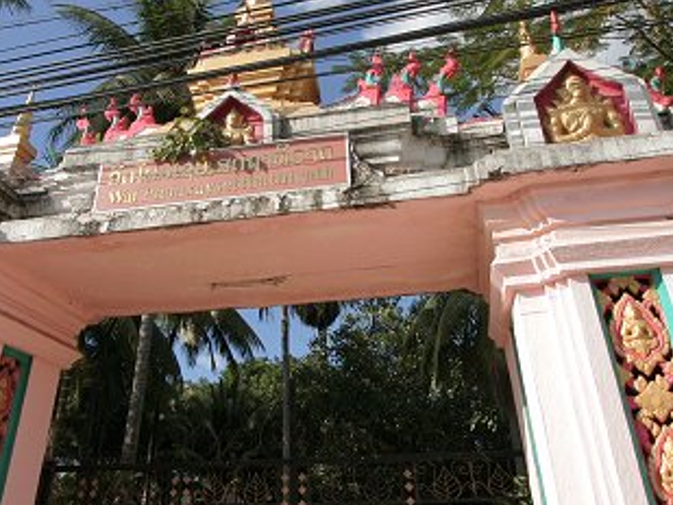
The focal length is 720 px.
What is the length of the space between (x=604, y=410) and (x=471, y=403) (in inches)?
661

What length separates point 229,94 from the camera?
509 centimetres

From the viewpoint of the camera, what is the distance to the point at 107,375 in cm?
1690

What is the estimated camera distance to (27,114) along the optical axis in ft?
18.6

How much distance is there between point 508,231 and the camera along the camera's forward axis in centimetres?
416

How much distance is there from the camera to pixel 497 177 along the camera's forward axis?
4070mm

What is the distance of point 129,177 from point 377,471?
10.5ft

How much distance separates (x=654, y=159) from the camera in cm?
391

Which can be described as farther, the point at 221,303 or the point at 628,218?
the point at 221,303

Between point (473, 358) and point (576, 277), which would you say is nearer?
point (576, 277)

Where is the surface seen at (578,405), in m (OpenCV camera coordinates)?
(1.21, 0.77, 3.72)

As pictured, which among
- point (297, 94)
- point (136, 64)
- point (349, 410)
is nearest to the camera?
point (136, 64)

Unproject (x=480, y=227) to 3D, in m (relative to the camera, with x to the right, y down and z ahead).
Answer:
(0.90, -0.16, 4.55)

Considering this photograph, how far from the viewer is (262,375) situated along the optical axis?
24.8 m

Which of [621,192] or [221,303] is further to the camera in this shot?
[221,303]

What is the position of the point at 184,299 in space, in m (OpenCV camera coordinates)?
(-1.24, 0.37, 5.78)

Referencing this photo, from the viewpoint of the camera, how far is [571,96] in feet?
14.8

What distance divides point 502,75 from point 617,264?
18.6ft

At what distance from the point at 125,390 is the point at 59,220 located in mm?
13732

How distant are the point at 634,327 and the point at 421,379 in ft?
54.0

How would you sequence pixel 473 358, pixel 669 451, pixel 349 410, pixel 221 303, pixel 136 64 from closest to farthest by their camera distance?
pixel 669 451, pixel 136 64, pixel 221 303, pixel 473 358, pixel 349 410

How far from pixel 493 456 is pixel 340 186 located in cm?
237

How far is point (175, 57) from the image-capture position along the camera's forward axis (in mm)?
5005
